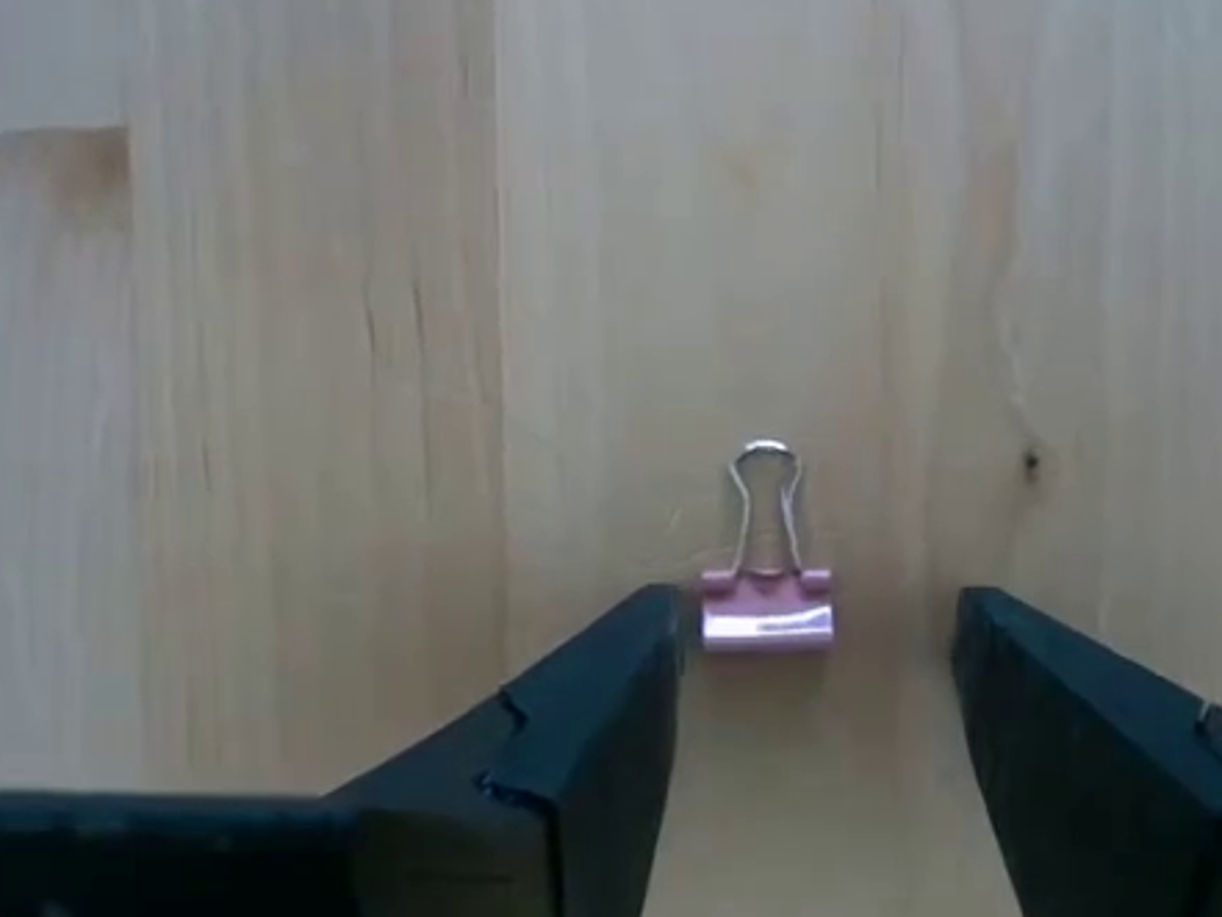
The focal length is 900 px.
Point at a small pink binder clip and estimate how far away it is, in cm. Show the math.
Position in the image: (771, 605)
Opposite edges: (767, 441), (767, 649)
Size in the image = 649 - 441 = 208 px
Real size ≈ 2.6 cm
Distance = focal length * real size / size in the image = 900 * 2.6 / 208 = 11.2 cm
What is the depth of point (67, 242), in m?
0.117
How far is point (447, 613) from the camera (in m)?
0.113
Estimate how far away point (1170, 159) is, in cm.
11.2
